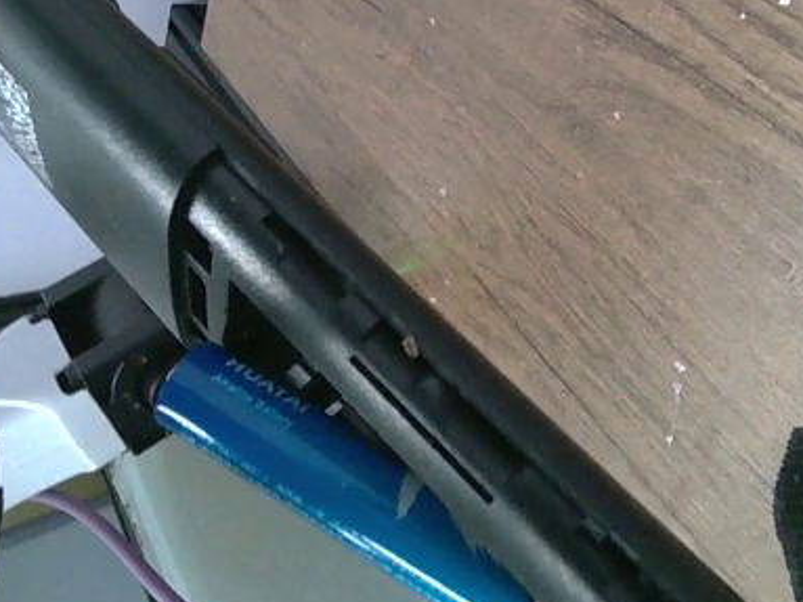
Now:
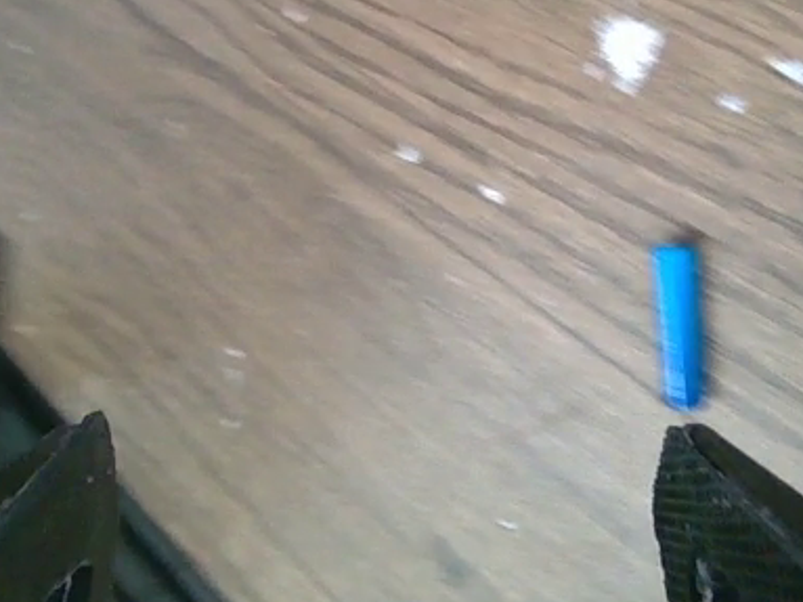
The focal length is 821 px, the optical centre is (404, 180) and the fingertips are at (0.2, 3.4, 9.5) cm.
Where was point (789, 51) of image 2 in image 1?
out of view
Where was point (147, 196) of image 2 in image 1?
[580, 186]
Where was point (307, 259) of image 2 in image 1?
[783, 281]
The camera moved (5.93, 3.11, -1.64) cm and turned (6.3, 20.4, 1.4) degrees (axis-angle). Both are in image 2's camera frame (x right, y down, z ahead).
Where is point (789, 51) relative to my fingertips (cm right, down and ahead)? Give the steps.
Match in image 1: out of view, so can't triangulate
Estimated depth ≈ 20.5 cm
Right of the camera = (x − centre x) × depth / focal length = (789 − 404) × 20.5 / 821 = 9.6 cm
Down from the camera = (y − centre y) × depth / focal length = (51 − 180) × 20.5 / 821 = -3.2 cm
From the fingertips = (right, down, depth) − fingertips = (9.6, -3.2, 20.5) − (0.2, 3.4, 9.5) = (9.4, -6.6, 11.0) cm
Would closing now pinch that exact spot? no
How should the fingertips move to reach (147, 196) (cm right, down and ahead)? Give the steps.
Match in image 1: (580, 186)
Lens distortion: small
Without the rotation = (580, 186) rotated by (-6.3, -20.4, -1.4) degrees = (285, 276)
Shift in x = 285 − 147 = 138 px
Pixels from centre = 285 − 404 = -119 px
Depth = (focal length × move right − pixels from centre × move ahead) / shift = (821 × 5.93 − (-119) × (-1.64)) / 138 = (4868.53 − 195.16) / 138 = 4673.37 / 138 = 33.9 cm
Right of the camera = (x − centre x) × depth / focal length = (147 − 404) × 33.9 / 821 = -10.6 cm
Down from the camera = (y − centre y) × depth / focal length = (196 − 180) × 33.9 / 821 = 0.7 cm
From the fingertips = (right, down, depth) − fingertips = (-10.6, 0.7, 33.9) − (0.2, 3.4, 9.5) = (-10.8, -2.7, 24.4) cm
Would closing now pinch that exact spot? no
